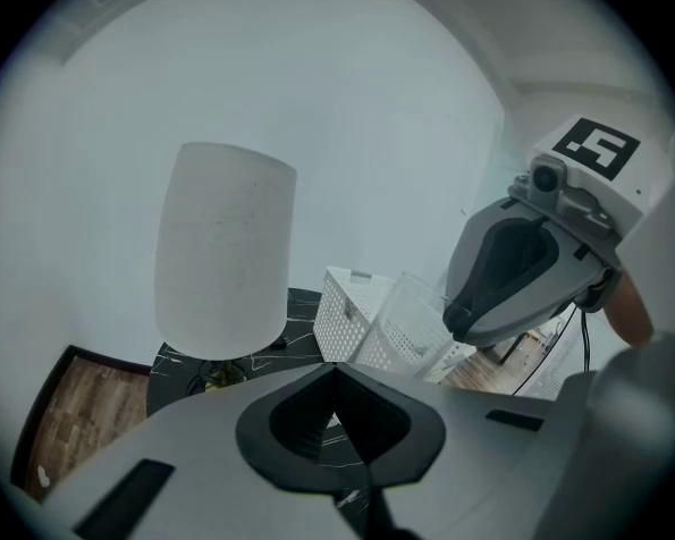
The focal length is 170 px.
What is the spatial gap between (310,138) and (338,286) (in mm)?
532

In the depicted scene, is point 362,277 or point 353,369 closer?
point 353,369

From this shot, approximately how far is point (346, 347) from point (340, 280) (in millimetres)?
217

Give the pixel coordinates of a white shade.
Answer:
(224,250)

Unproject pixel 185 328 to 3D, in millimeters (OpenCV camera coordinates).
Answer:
(-123, 46, 105)

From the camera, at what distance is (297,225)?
2.114 ft

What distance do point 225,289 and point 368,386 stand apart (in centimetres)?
11.5

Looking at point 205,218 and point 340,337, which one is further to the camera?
point 340,337

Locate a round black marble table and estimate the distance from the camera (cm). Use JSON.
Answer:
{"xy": [296, 310], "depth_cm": 59.7}

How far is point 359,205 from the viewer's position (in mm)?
704

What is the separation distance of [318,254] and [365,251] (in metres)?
0.235

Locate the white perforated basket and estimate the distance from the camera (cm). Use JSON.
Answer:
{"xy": [349, 317], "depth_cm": 33.0}

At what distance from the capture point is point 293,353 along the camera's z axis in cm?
41.1

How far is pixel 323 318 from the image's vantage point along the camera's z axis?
44.8cm

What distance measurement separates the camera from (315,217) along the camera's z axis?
659mm

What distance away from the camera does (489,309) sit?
7.2 centimetres

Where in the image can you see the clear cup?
[410,317]

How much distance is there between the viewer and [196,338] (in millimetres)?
110

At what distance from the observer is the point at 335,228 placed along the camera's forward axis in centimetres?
70.8

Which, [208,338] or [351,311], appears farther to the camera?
[351,311]

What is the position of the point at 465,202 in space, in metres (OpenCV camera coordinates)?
(0.848, -0.455, 0.950)
